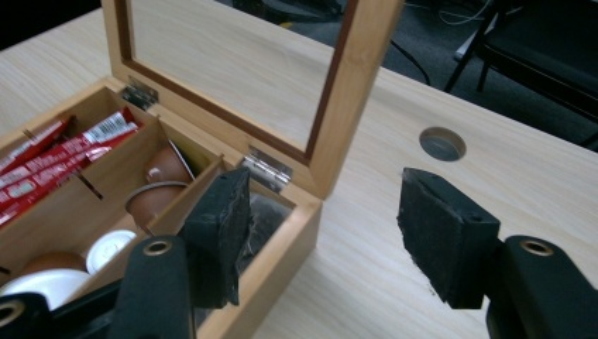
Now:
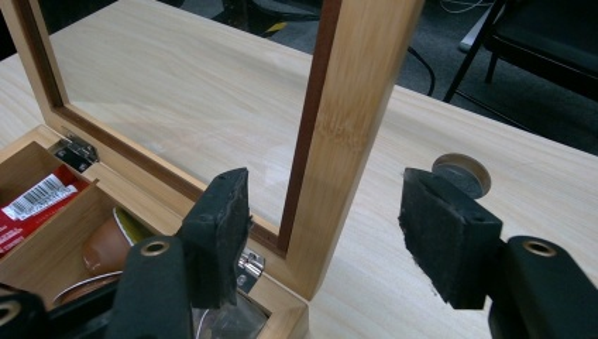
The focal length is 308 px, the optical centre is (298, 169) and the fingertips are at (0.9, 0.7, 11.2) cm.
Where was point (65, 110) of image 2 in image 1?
[133, 63]
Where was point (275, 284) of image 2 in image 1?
[299, 189]
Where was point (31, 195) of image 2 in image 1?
[103, 126]
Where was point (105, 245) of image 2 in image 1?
[162, 165]
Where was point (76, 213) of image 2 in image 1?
[141, 141]
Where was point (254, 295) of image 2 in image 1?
[283, 194]
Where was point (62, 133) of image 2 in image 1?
[127, 82]
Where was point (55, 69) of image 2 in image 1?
[131, 29]
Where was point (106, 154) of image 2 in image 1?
[167, 96]
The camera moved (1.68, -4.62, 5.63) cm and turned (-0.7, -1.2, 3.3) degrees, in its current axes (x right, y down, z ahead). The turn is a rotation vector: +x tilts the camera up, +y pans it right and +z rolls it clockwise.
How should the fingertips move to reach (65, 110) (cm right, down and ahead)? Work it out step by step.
Match in image 1: (133, 63)
Lens distortion: small
Without the rotation = (133, 63) rotated by (0.7, 1.2, -3.3) degrees = (135, 69)
Shift in x = 135 - 65 = 70 px
Pixels from centre = 135 - 298 = -163 px
Depth = (focal length * move right - pixels from centre * move ahead) / shift = (308 * 1.68 - (-163) * 5.63) / 70 = (517.44 - (-917.69)) / 70 = 1435.13 / 70 = 20.5 cm
Right of the camera ≈ -15.7 cm
Down from the camera ≈ -3.9 cm
Offset = (right, down, depth) - fingertips = (-15.7, -3.9, 20.5) - (0.9, 0.7, 11.2) = (-16.6, -4.6, 9.3) cm
If I closed now, would that point be between the fingertips? no
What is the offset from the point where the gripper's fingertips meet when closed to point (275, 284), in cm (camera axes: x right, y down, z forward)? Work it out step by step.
Match in image 1: (299, 189)
Lens distortion: small
Without the rotation = (299, 189) rotated by (0.7, 1.2, -3.3) degrees = (306, 185)
Shift in y = 185 - 284 = -99 px
Pixels from centre = 185 - 169 = 16 px
Depth = (focal length * move down - pixels from centre * move ahead) / shift = (308 * (-4.62) - 16 * 5.63) / (-99) = (-1422.96 - 90.08) / (-99) = -1513.04 / (-99) = 15.3 cm
Right of the camera = (x - centre x) * depth / focal length = (275 - 298) * 15.3 / 308 = -1.1 cm
Down from the camera = (y - centre y) * depth / focal length = (284 - 169) * 15.3 / 308 = 5.7 cm
Offset = (right, down, depth) - fingertips = (-1.1, 5.7, 15.3) - (0.9, 0.7, 11.2) = (-2.0, 5.0, 4.1) cm
If I closed now, would that point be between the fingertips? no
